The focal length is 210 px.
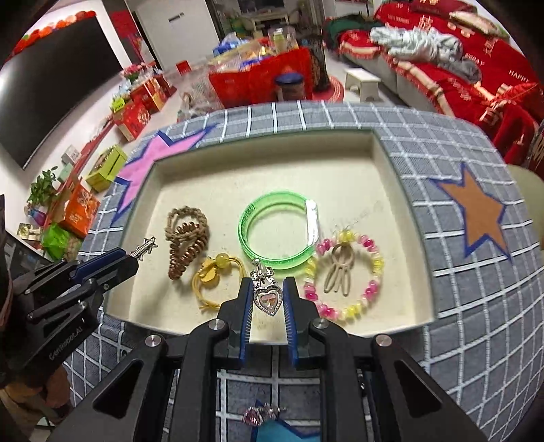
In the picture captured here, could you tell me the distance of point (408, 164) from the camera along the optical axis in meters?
0.207

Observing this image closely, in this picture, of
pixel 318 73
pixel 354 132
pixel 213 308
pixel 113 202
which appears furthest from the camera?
pixel 318 73

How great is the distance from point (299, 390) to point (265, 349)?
45mm

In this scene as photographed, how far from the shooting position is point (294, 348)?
0.067 meters

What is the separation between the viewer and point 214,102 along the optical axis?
2.102ft

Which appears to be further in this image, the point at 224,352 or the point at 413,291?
the point at 413,291

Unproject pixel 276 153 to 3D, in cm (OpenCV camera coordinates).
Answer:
(1.2, -9.4, 23.5)

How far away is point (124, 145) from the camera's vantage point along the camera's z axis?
1.656 metres

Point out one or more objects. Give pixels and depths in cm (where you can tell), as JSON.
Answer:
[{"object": "green bangle", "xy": [275, 234]}, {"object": "small purple jewel", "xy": [257, 416]}, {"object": "yellow hair tie", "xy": [214, 275]}, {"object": "heart pendant", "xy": [269, 298], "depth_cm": 12.5}]

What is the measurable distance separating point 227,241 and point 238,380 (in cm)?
12.8

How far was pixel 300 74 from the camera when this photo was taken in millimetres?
517

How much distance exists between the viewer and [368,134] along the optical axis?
7.95 inches

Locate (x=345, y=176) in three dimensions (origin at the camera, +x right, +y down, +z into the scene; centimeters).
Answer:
(8.7, -6.1, 21.2)

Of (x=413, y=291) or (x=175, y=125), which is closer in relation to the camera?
(x=413, y=291)

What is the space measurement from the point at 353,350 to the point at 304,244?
0.405 feet

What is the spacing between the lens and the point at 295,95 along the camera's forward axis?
54.7 cm

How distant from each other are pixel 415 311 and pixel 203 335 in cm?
16.2

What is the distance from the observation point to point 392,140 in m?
0.231
